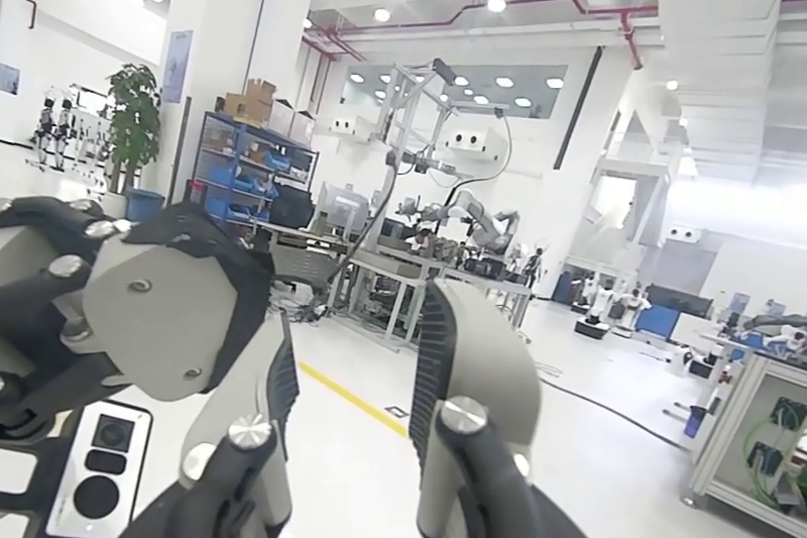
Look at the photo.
Two claims: the potted plant is to the left of the bright factory hall, or the potted plant is to the right of the bright factory hall, from the camera's view. Which direction appears in the true claim: right or left? Answer in JSON.
Answer:
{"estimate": "left"}
Sliding the camera sideways to centre the bright factory hall, which way should it move, left or right? Answer in JSON.
Answer:
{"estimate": "right"}
